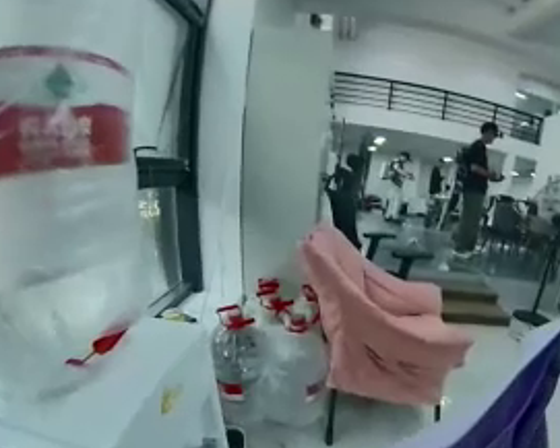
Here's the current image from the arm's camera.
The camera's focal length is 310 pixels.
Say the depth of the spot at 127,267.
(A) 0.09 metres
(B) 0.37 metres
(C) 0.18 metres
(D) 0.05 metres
B

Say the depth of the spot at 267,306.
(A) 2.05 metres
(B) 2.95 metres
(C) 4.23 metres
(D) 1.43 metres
D

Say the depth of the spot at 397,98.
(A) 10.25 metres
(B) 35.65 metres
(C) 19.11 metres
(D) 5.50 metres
D

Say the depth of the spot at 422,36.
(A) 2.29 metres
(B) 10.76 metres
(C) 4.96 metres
C

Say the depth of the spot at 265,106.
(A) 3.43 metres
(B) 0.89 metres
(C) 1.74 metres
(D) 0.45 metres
C

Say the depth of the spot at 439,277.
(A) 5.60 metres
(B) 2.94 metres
B

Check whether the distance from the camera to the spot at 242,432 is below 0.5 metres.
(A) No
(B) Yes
A

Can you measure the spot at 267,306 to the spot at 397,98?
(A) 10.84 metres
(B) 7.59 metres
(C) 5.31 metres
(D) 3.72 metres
C

